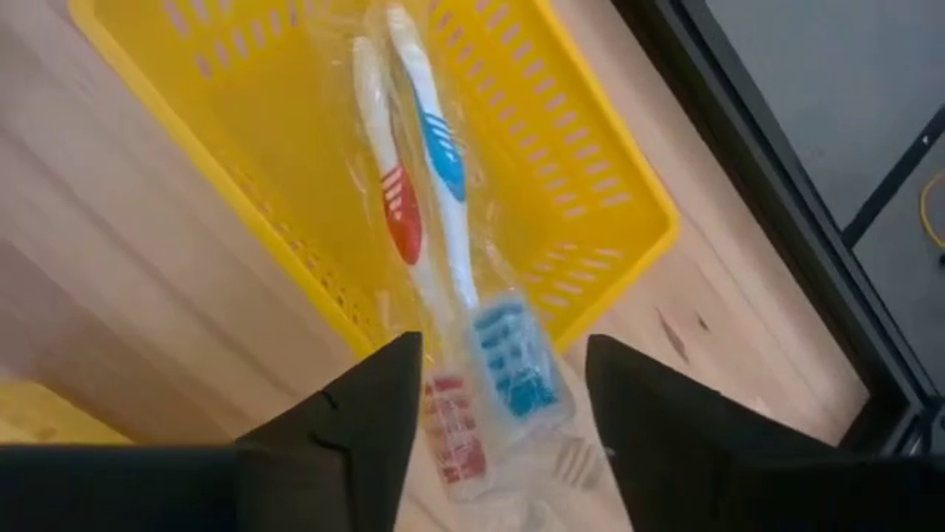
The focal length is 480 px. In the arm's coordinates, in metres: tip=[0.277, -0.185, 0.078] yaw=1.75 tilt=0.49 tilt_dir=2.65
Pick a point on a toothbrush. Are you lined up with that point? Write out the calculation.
Toothbrush: pixel (451, 423)
Going straight down, the gripper lands at: (476, 336)
Offset right in the picture ~ -0.008 m
Offset up in the picture ~ -0.022 m
Picture right, in the arm's axes = (cos(yaw), sin(yaw)) = (cos(1.75), sin(1.75)) = (-0.178, 0.984)
Picture up, in the arm's axes = (-sin(yaw), cos(yaw)) = (-0.984, -0.178)
Move = offset right * picture right + offset up * picture up = -0.008 * (-0.178, 0.984) + (-0.022) * (-0.984, -0.178) = (0.023, -0.004) m
Target = tip + move = (0.277, -0.185) + (0.023, -0.004) = (0.300, -0.189) m
Length of the move = sqrt(0.023**2 + (-0.004)**2) = 0.023 m
Lined up (within 0.02 m)? 0.023 >= 0.02, so no
